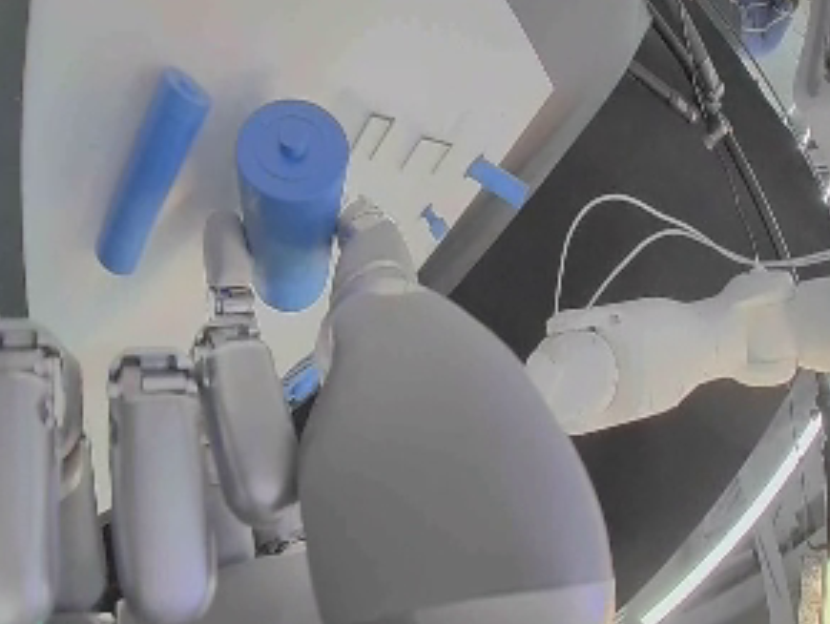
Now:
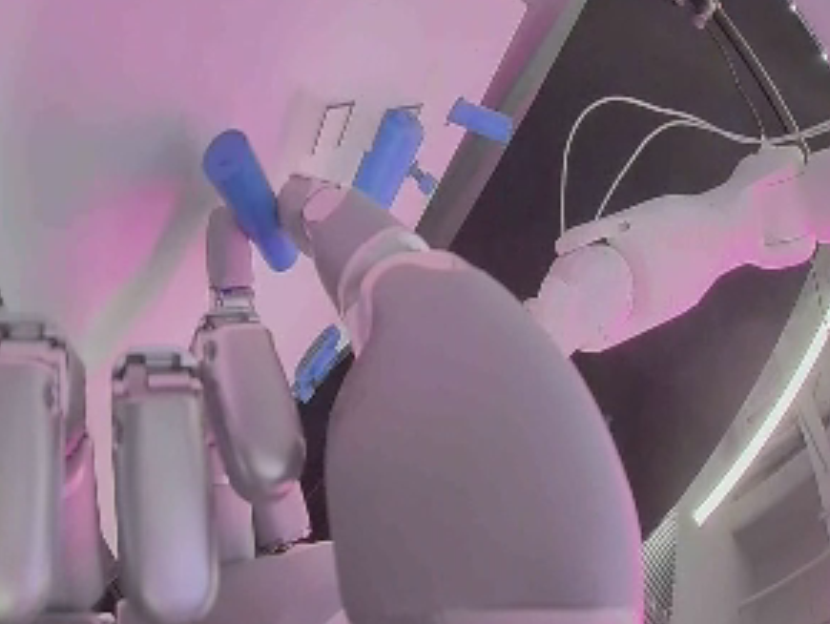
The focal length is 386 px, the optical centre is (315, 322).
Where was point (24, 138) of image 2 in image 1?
[102, 31]
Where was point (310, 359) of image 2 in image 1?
[296, 374]
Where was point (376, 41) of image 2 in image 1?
[422, 71]
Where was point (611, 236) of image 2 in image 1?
[600, 325]
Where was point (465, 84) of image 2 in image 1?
[487, 143]
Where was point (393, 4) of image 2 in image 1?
[443, 42]
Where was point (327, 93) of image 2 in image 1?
[372, 101]
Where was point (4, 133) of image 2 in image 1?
[86, 17]
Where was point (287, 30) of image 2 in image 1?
[352, 30]
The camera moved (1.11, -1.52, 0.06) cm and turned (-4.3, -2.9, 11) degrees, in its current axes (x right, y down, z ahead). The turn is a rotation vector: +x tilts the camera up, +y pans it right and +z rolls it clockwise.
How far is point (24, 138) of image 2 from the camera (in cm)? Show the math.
Same point in image 1: (102, 31)
Lens distortion: too large to triangulate
Depth: about 6.9 cm
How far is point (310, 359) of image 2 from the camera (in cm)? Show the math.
Same point in image 1: (296, 374)
Lens distortion: too large to triangulate
Depth: about 38.0 cm
